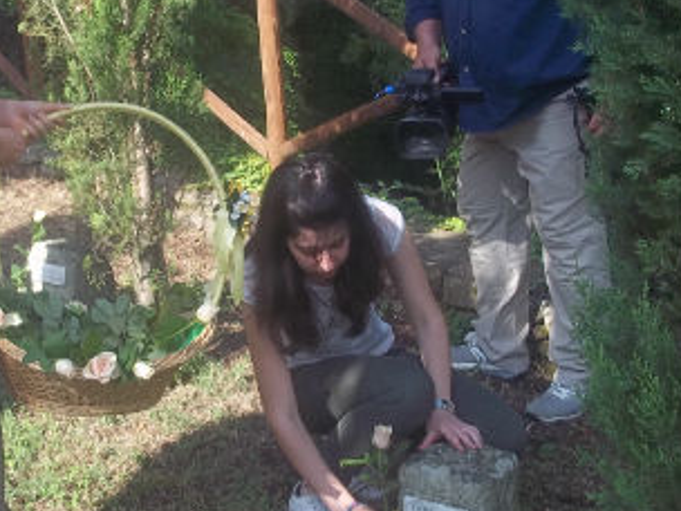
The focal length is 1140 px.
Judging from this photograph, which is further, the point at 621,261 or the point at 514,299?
the point at 514,299

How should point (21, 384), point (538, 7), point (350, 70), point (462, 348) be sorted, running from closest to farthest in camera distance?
point (21, 384) → point (538, 7) → point (462, 348) → point (350, 70)

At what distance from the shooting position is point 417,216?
545 centimetres

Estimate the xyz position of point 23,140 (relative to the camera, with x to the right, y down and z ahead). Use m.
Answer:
(-0.68, -0.25, 2.39)

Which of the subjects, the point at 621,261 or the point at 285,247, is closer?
the point at 621,261

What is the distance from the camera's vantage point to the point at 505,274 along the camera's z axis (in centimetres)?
391

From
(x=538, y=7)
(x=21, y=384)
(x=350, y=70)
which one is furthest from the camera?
(x=350, y=70)

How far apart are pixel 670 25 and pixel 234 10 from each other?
576 cm

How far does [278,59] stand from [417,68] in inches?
54.1

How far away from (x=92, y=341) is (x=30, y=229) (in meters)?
3.36

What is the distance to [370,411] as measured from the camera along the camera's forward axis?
9.95 feet

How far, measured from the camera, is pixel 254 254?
9.72 ft

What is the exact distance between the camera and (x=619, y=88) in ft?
6.47

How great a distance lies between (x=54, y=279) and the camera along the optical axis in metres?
4.00

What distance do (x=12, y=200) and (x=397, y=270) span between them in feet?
13.8

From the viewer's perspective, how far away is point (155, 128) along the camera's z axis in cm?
439

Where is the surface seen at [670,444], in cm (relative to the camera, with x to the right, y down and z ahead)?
(56, 32, 202)

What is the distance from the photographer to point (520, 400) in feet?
12.6

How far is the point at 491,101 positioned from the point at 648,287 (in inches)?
56.2

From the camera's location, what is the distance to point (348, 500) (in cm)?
288

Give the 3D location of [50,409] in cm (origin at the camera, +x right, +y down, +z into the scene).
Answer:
(-69, 37, 269)

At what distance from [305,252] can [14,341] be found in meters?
0.75

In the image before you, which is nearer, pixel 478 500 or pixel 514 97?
pixel 478 500
